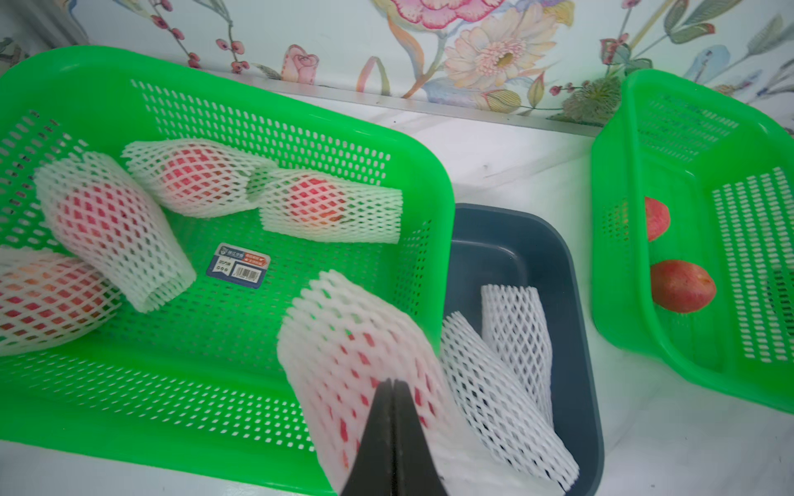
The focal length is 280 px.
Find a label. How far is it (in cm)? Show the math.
Location: (238, 265)
Edge pixels: (212, 258), (265, 273)
Size in pixels = sqrt((265 - 212)^2 + (273 - 258)^2) = 55 px
Real size: about 5.4 cm
Depth = focal length * real size / size in pixels = 280 * 5.4 / 55 = 27.5 cm
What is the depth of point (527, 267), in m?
0.336
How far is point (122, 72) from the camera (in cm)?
24.1
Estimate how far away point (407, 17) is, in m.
0.327
